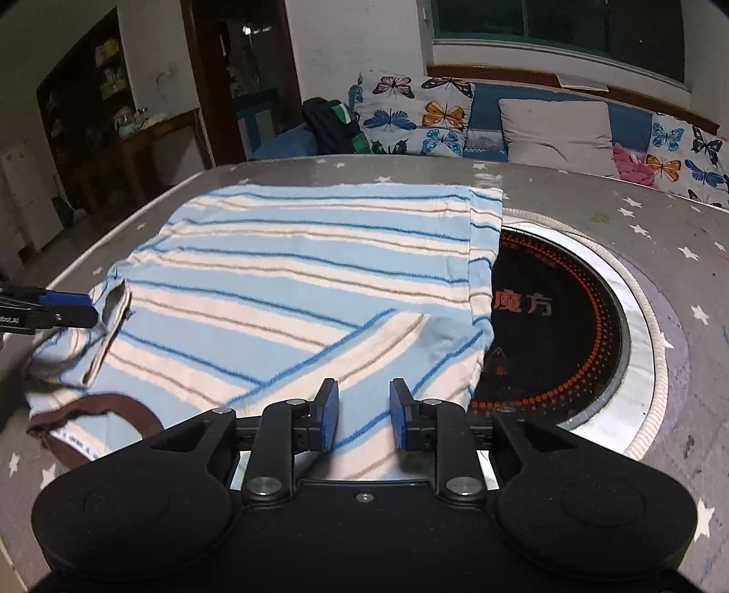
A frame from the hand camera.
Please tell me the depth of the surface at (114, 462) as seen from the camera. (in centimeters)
5.4
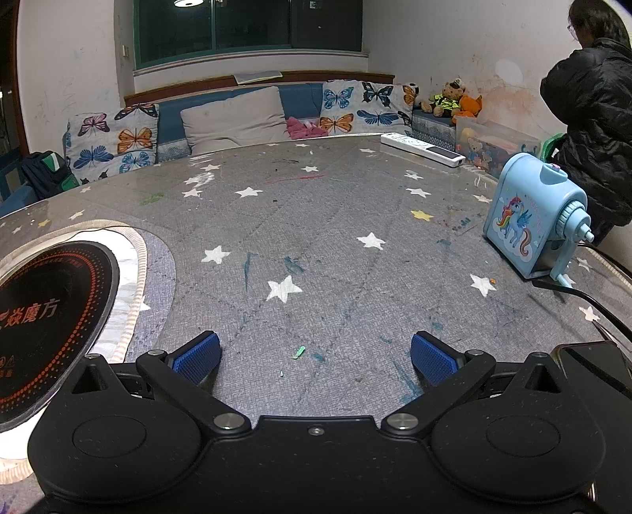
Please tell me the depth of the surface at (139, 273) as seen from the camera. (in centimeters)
20.4
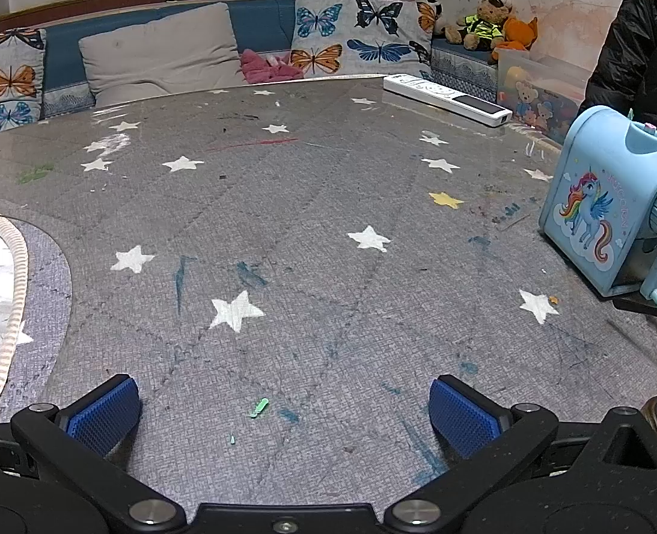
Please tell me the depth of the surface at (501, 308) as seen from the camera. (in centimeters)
19.9
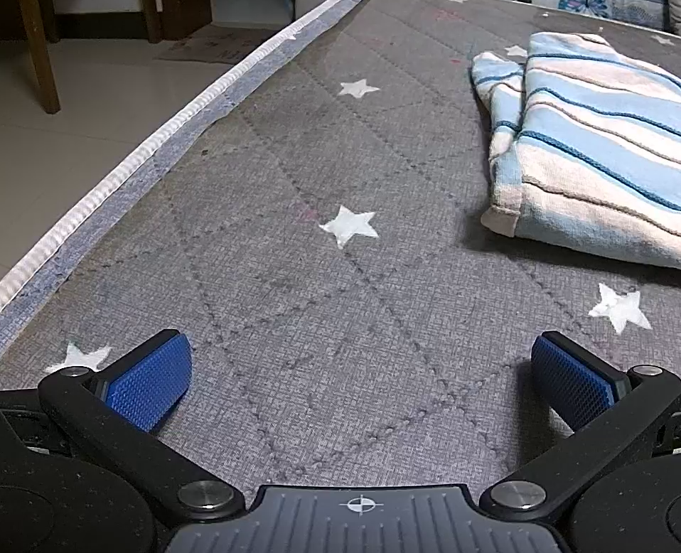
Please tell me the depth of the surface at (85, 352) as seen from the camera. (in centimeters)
16.5
